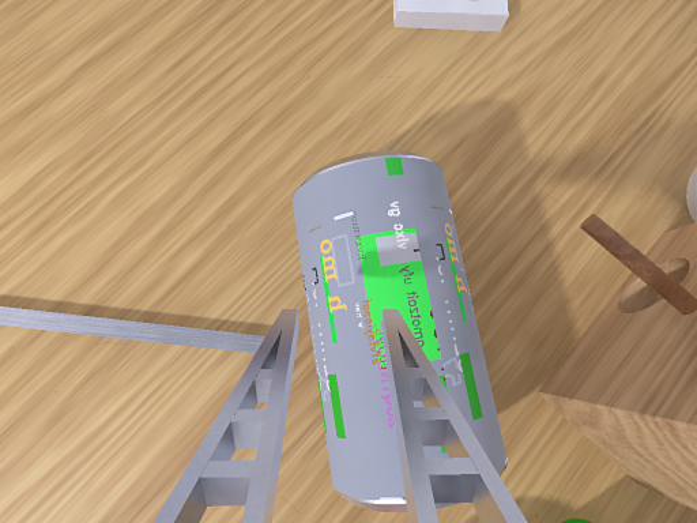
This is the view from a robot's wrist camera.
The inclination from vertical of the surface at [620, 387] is 0°.
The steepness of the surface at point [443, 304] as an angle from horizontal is 26°.
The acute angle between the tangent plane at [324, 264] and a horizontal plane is 46°.
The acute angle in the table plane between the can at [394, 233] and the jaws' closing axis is 81°.
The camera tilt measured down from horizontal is 78°.
